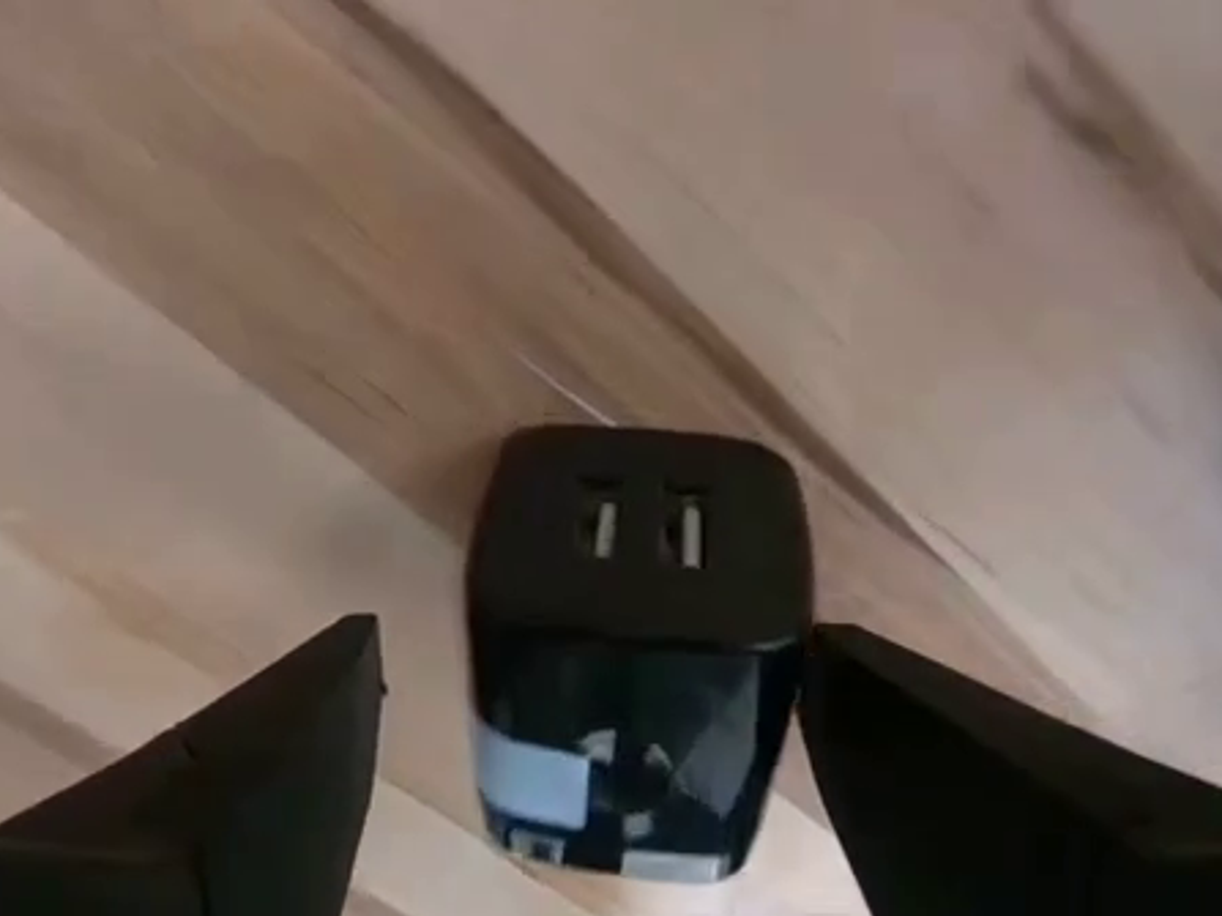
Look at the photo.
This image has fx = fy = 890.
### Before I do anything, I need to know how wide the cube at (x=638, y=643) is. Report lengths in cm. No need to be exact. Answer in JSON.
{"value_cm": 3}

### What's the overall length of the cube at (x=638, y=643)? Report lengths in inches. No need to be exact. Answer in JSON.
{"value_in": 2}

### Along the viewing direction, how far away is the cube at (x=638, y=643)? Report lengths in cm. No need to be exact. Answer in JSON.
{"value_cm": 9}

